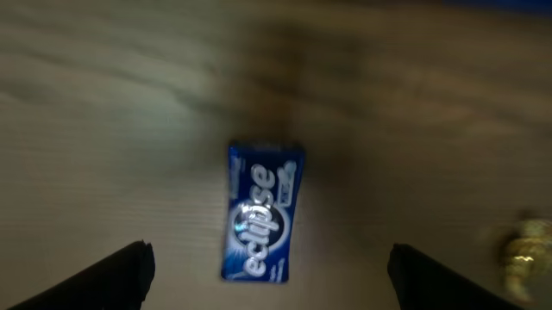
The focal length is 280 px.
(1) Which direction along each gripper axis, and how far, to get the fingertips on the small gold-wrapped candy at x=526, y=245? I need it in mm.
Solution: 157 to the right, 59 down, 59 forward
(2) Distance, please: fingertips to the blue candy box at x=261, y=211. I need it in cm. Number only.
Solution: 4.0
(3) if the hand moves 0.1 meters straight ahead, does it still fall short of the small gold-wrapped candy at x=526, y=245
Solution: no
